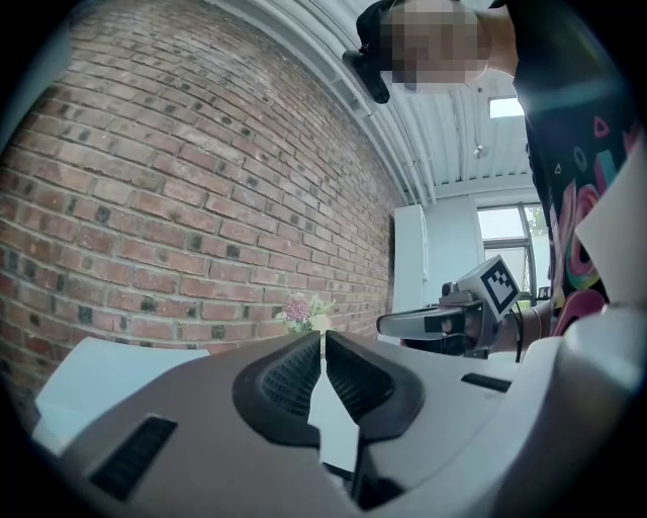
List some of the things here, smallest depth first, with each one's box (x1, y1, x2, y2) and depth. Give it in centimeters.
- pink flower bouquet: [276, 293, 335, 333]; 33.6 cm
- white cabinet: [393, 205, 429, 312]; 127.9 cm

